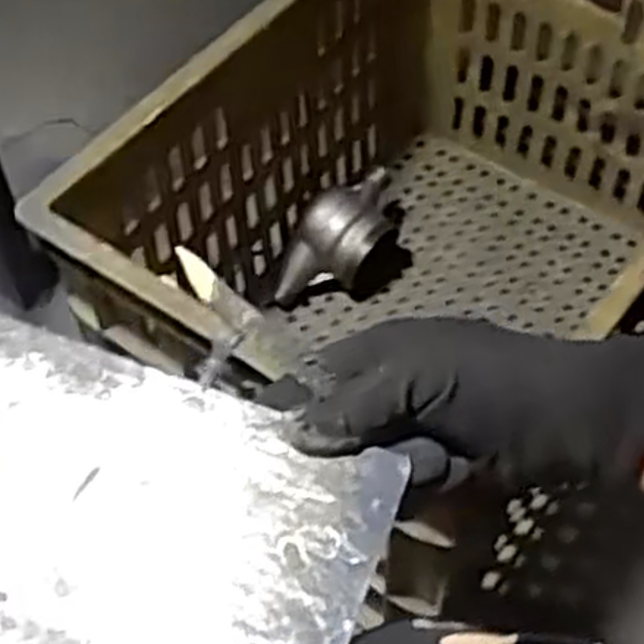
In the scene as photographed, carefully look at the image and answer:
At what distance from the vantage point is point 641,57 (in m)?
0.89

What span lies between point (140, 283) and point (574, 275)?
0.53 metres

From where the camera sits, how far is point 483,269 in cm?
104.0

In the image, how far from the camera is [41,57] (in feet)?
5.13

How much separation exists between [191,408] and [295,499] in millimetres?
57

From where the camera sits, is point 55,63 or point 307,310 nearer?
point 307,310

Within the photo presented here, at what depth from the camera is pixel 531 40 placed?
979mm

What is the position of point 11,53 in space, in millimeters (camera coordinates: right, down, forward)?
(-453, -392, 1518)

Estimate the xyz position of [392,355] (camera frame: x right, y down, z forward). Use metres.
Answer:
(0.029, 0.013, 0.425)

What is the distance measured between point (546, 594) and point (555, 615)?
17 millimetres

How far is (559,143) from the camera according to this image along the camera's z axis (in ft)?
3.45

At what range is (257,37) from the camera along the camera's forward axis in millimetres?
796

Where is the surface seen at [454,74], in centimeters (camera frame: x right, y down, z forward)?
(13.6, -25.5, 105.2)

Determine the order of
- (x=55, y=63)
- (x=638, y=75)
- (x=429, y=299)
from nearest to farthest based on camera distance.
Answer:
(x=638, y=75)
(x=429, y=299)
(x=55, y=63)

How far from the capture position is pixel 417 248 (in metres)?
1.05

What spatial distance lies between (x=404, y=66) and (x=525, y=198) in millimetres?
188

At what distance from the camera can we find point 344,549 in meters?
0.40

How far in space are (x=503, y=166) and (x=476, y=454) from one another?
718mm

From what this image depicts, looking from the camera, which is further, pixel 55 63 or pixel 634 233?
pixel 55 63

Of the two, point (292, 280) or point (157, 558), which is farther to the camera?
point (292, 280)

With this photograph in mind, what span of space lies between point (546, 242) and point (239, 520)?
0.71m

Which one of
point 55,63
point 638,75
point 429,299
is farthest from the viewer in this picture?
point 55,63

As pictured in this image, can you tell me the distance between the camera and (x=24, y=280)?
992mm
